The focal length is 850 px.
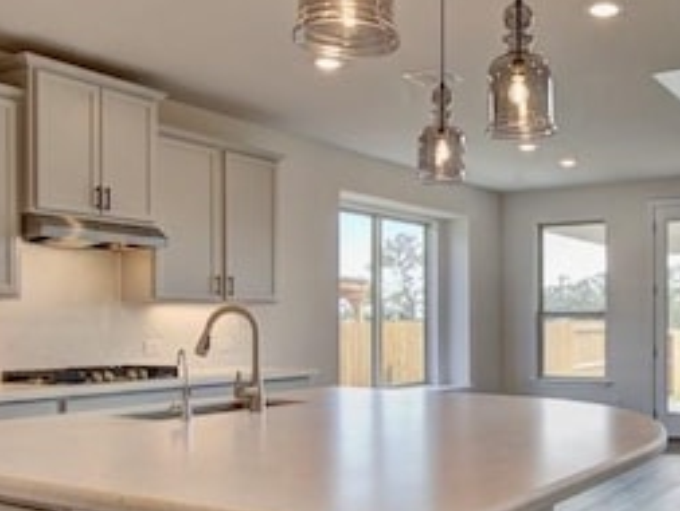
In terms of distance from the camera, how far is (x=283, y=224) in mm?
6193

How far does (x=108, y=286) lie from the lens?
16.8 feet

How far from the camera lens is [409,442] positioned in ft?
6.65

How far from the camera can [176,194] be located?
5.14 meters

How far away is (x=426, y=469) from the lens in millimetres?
1632

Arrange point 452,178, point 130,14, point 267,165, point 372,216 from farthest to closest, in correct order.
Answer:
point 372,216 > point 267,165 > point 130,14 > point 452,178

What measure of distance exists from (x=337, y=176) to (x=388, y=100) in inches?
59.0

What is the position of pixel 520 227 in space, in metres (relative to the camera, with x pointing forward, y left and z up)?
(8.61, -1.85, 0.29)

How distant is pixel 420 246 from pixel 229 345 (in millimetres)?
2834

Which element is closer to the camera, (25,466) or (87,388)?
(25,466)

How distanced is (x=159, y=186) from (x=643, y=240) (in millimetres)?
4829

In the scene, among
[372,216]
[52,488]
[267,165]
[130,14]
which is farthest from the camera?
[372,216]

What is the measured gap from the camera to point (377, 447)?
76.9 inches

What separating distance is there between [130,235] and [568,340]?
16.5ft

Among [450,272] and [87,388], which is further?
[450,272]

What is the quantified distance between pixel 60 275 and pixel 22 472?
3185 mm

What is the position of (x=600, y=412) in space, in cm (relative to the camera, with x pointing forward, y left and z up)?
(241, -77, -47)

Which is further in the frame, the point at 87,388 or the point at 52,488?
the point at 87,388

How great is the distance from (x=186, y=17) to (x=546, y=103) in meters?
1.99

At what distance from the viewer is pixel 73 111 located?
15.0 feet

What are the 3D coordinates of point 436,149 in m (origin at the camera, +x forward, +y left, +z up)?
(3.08, -0.36, 0.37)

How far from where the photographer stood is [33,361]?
4737mm

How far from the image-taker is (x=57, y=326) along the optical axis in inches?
191
